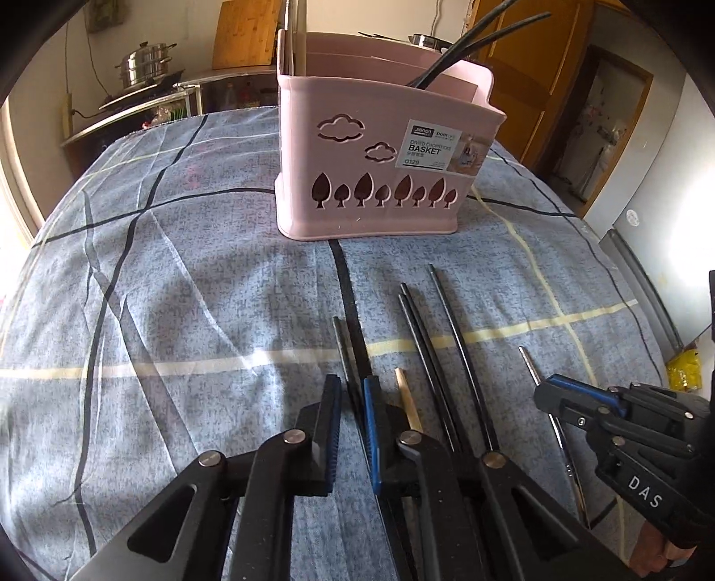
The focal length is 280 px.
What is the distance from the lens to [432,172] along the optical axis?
0.162 metres

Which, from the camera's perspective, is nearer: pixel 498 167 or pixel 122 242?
pixel 122 242

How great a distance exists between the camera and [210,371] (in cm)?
12.0

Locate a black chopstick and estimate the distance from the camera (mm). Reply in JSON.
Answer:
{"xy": [341, 349], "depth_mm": 138}

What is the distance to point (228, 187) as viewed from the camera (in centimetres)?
20.4

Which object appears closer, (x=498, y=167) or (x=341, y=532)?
(x=341, y=532)

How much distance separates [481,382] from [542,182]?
41.5 centimetres

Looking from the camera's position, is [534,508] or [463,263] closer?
[534,508]

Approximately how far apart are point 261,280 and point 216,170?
0.160 meters

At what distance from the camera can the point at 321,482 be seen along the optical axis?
6.7 centimetres

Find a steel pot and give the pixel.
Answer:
[147, 62]

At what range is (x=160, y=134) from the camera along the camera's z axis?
0.287 meters

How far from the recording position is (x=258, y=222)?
0.607 feet

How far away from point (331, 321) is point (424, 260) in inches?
3.23

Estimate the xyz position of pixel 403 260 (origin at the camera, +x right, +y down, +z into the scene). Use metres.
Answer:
(0.033, -0.035, 0.180)

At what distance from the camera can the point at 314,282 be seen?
0.158m

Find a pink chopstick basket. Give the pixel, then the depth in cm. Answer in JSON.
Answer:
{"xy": [380, 179], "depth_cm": 16.0}

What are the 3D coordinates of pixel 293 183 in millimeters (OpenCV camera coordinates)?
(-37, -79, 153)

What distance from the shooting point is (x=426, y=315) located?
0.158m
